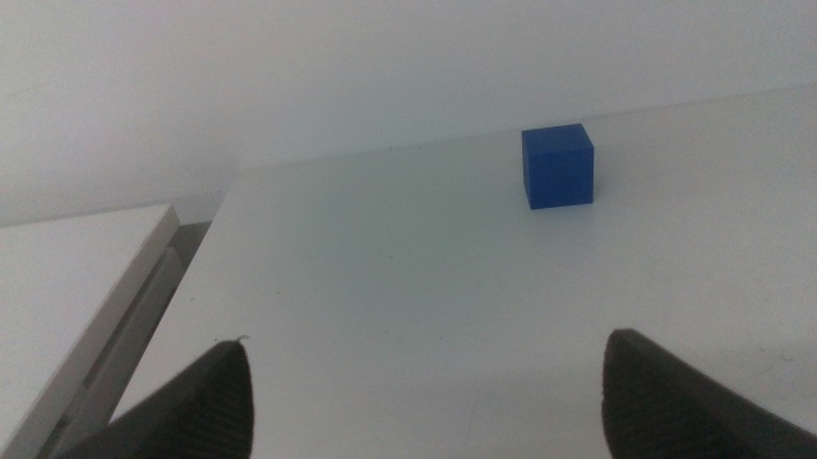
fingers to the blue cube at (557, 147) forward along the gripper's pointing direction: 338 mm
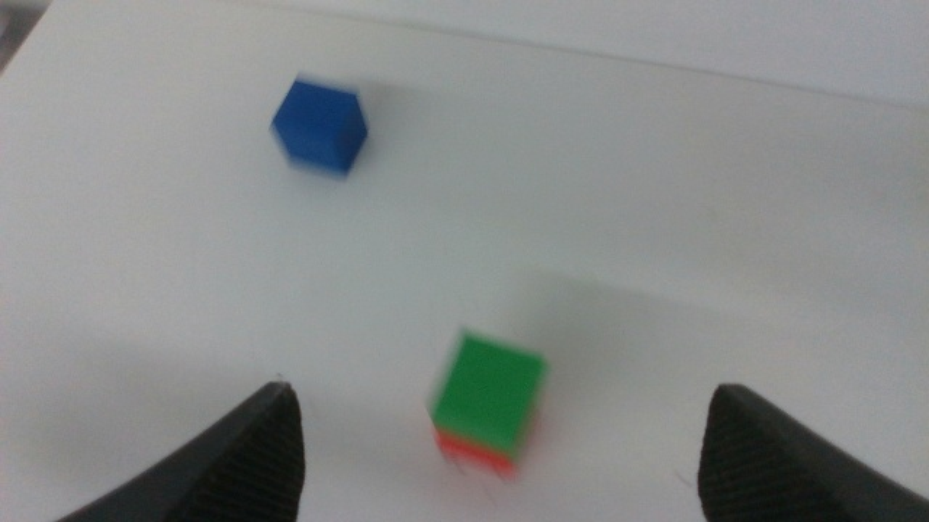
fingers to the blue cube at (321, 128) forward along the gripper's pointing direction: 376 mm
